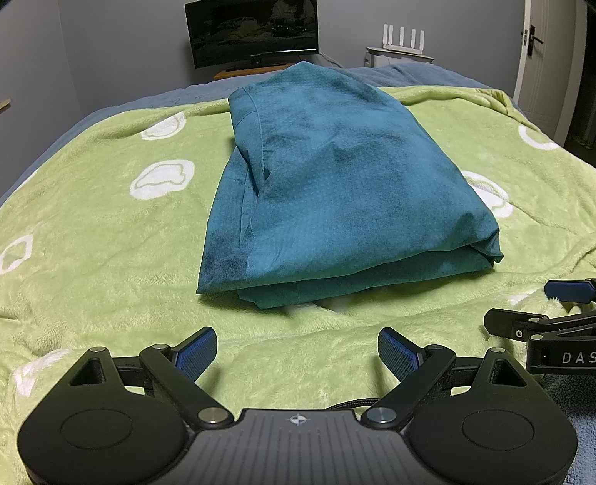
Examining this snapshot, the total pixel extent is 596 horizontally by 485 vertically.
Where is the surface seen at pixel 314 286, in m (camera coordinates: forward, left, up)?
(0.273, -0.015, -0.042)

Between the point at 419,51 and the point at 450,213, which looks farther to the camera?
the point at 419,51

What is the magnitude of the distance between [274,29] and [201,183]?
1686mm

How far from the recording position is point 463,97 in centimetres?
65.4

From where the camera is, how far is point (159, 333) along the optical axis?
0.237 metres

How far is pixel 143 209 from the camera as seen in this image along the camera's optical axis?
37.9cm

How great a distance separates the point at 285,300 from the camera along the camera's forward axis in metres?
0.272

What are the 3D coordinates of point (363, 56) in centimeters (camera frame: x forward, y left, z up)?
(170.4, -45.4, 132.9)

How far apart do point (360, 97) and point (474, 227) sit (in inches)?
11.71

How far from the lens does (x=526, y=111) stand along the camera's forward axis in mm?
1553

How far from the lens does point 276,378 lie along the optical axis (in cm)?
17.3

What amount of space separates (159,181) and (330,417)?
46.4cm

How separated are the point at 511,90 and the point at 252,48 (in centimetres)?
202.0

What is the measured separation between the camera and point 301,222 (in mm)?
276

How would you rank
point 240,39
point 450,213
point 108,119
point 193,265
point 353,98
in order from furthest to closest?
point 240,39 > point 108,119 > point 353,98 > point 193,265 > point 450,213

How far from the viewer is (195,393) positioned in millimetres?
66

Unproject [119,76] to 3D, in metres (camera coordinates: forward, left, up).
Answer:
(1.646, 1.371, 1.314)

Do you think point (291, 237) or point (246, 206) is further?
point (246, 206)

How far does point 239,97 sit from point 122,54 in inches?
77.85

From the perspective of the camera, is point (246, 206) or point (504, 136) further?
point (504, 136)

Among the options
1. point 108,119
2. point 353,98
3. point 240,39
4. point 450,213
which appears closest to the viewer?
point 450,213

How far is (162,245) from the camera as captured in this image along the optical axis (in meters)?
0.324

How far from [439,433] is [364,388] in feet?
0.427
